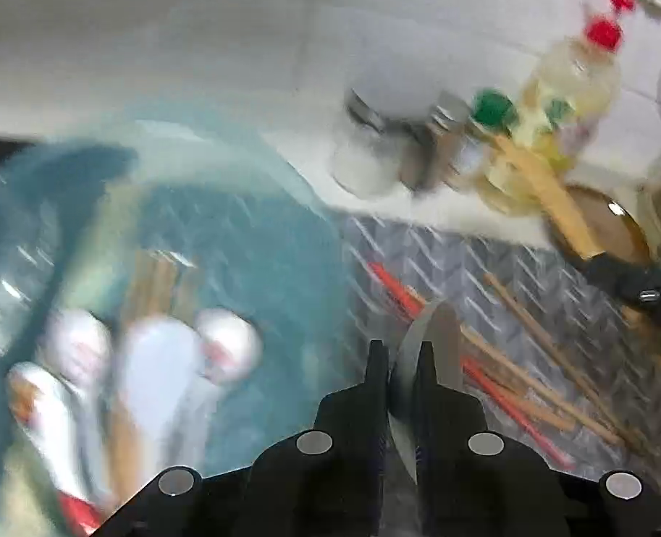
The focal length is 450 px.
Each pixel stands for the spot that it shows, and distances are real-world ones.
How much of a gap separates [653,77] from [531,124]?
204 mm

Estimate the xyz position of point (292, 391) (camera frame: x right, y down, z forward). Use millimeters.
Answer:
(-29, 89, 314)

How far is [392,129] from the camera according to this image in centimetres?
37.7

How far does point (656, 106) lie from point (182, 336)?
570 mm

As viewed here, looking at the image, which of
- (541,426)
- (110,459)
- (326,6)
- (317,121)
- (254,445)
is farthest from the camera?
(317,121)

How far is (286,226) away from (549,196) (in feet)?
0.759

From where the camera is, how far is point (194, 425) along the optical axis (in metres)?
0.282

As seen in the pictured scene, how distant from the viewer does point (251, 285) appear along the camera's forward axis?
0.361m

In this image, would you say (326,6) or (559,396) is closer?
(559,396)

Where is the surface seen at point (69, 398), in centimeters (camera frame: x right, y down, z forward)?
(-18.7, 9.2, 26.6)

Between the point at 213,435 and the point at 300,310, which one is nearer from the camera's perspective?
the point at 213,435

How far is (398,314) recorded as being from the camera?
0.366 meters

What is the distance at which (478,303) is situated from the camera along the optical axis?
0.384m

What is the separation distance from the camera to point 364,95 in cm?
36.8

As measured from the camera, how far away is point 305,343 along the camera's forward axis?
337 millimetres

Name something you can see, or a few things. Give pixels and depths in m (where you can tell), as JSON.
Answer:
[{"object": "blue basin", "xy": [272, 216], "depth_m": 0.401}, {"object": "knife", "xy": [439, 339]}]

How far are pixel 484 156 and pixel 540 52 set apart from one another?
0.132 metres

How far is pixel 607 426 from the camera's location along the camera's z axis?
322 mm
